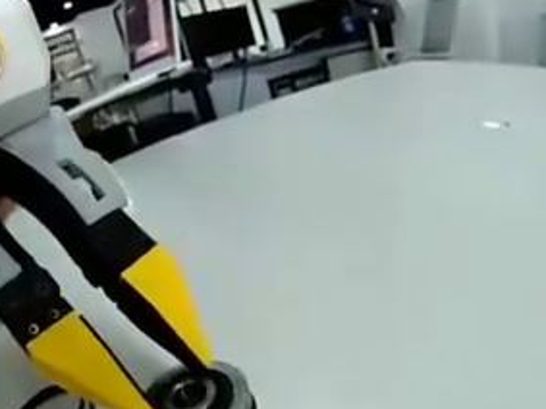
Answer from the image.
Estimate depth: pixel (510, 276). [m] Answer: Roughly 0.186 meters.
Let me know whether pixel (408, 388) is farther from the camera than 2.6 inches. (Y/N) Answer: Y
